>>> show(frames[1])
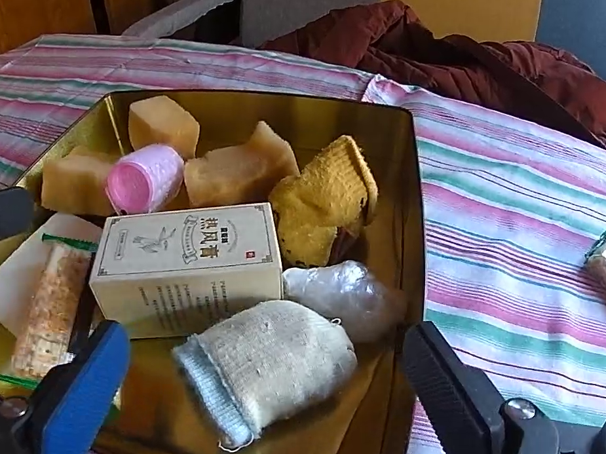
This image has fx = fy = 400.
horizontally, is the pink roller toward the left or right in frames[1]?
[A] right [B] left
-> B
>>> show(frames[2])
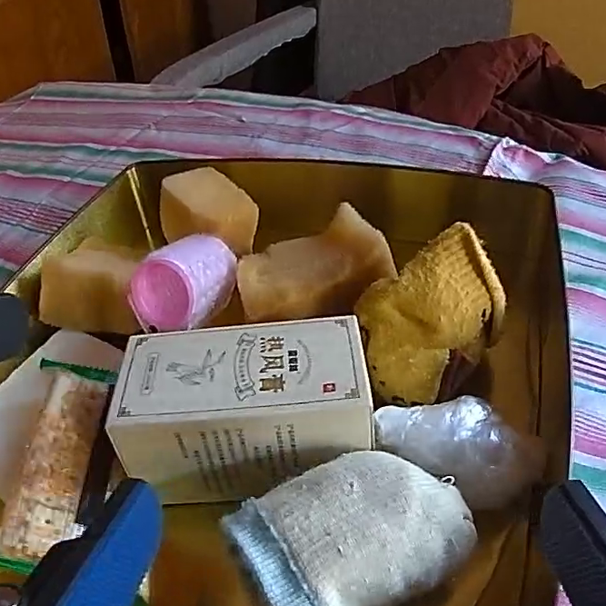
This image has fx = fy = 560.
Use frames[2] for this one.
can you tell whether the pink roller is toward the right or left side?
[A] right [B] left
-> B
